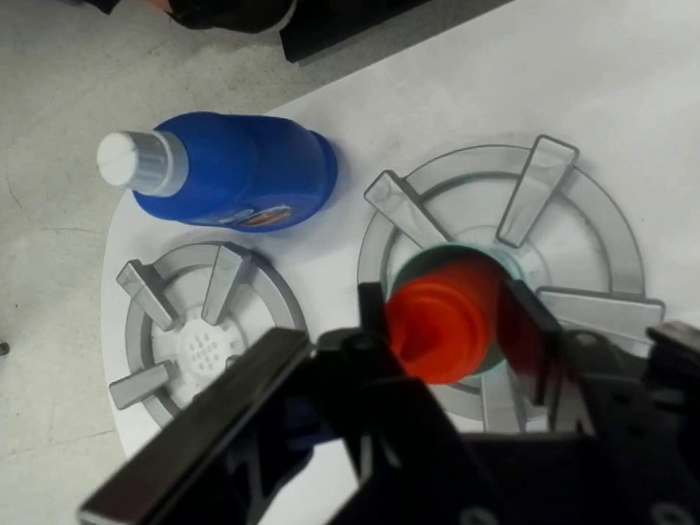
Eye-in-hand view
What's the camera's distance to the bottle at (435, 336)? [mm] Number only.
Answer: 162
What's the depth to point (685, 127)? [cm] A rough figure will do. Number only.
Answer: 23
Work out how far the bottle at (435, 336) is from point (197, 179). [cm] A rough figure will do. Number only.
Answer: 11
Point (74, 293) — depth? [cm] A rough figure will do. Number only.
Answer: 101
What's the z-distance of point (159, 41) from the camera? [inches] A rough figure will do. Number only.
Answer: 35
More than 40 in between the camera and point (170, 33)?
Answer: No.
